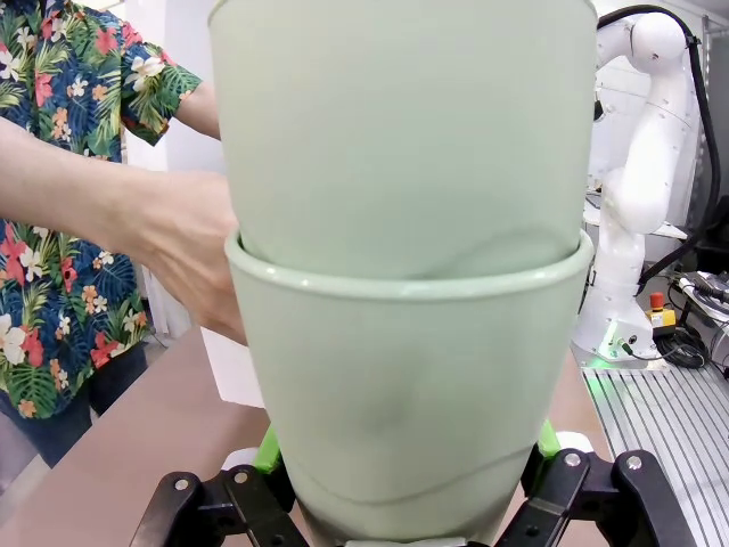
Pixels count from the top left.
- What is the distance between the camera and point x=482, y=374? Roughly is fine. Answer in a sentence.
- Along the camera's viewing axis, point x=482, y=374 is 0.07 m out.
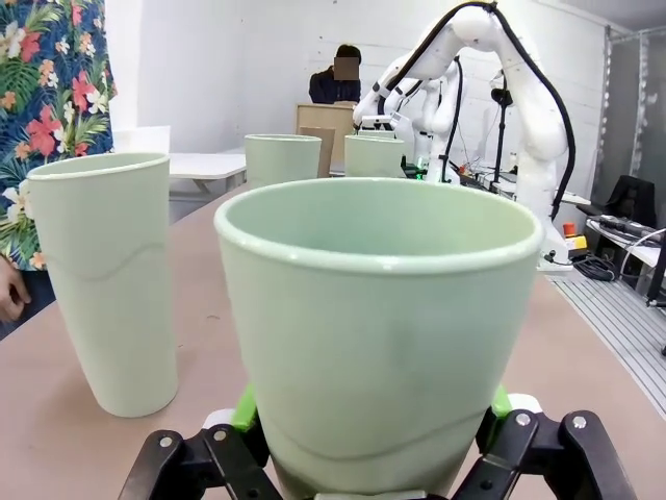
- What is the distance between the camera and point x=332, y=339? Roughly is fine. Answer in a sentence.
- Along the camera's viewing axis, point x=332, y=339 is 0.06 m out.
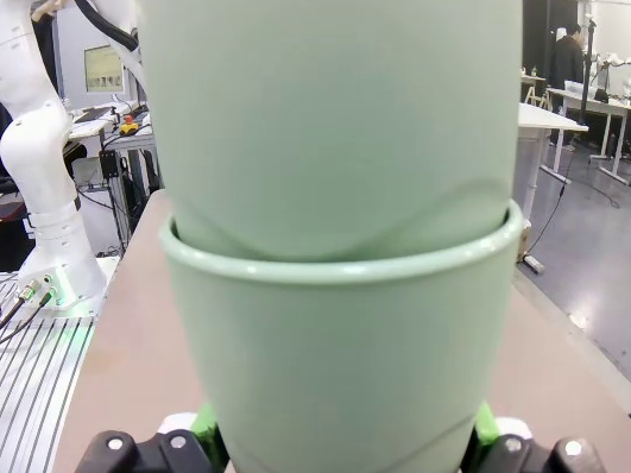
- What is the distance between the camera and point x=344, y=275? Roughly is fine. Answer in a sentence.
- Along the camera's viewing axis, point x=344, y=275 is 0.06 m out.
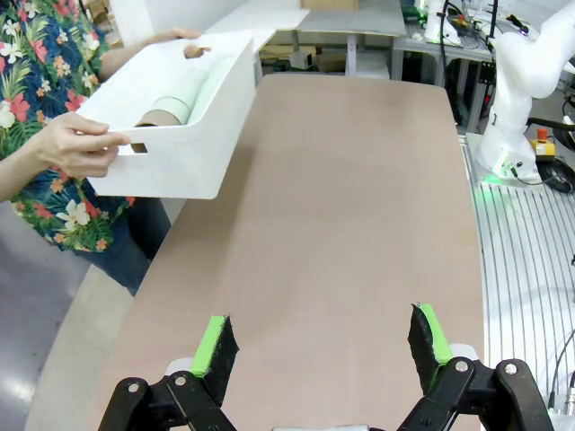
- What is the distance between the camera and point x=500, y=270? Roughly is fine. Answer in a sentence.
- Along the camera's viewing axis, point x=500, y=270 is 0.65 m out.
